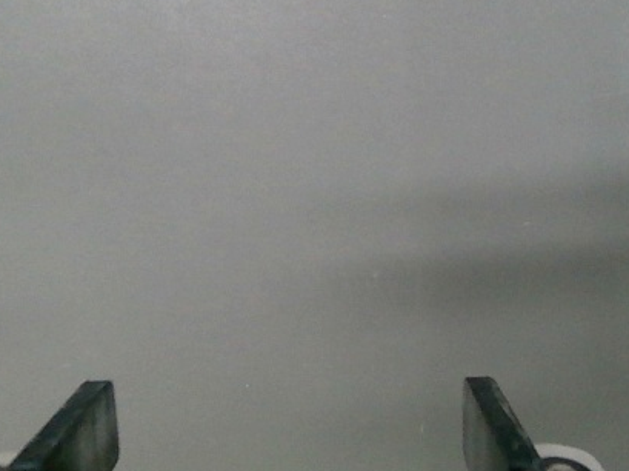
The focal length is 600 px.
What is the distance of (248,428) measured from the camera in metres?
0.663

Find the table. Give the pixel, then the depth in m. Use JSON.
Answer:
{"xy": [291, 433], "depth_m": 0.662}

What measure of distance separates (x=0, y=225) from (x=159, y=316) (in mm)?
183

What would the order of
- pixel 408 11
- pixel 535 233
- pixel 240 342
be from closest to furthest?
pixel 408 11, pixel 535 233, pixel 240 342

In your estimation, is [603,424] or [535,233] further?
[603,424]

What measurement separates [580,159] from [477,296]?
0.168 metres

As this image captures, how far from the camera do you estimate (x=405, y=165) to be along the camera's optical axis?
57.0 cm

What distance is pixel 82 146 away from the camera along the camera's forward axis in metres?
0.578

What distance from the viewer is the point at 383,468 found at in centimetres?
67.0

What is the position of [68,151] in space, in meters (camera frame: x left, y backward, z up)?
(0.239, -0.580, 0.082)

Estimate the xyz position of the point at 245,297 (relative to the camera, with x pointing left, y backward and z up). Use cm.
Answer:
(7.0, -61.8, -6.3)

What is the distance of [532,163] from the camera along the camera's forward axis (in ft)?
1.850

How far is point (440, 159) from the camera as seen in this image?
0.567 meters

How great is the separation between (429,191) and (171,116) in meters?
0.259

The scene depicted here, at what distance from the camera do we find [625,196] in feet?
1.868

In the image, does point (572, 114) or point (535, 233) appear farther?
point (535, 233)

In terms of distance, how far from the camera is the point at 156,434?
26.37 inches

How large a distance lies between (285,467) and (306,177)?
0.326 m
